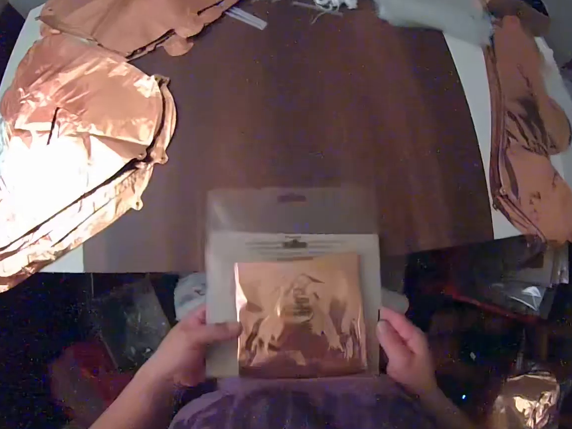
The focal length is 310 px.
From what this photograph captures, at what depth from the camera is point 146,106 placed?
35.5 cm

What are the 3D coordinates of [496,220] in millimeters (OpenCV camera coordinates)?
(303, 10, 365)

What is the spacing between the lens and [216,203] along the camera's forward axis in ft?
1.152

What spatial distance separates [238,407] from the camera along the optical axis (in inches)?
10.36

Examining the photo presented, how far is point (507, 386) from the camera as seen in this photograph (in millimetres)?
639

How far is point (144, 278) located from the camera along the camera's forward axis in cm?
32.0

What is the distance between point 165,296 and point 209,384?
4.25 inches

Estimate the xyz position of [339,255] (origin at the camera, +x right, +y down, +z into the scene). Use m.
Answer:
(0.059, 0.046, 0.337)

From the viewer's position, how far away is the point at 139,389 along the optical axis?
0.271 meters

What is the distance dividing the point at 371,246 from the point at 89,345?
14.14 inches

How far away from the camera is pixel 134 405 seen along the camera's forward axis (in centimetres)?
26.2

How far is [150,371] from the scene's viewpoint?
27.8 cm

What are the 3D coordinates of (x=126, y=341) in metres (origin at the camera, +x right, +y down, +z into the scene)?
(-0.182, 0.146, 0.293)

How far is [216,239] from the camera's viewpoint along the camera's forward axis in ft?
1.104

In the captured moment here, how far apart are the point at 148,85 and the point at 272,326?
0.344 meters
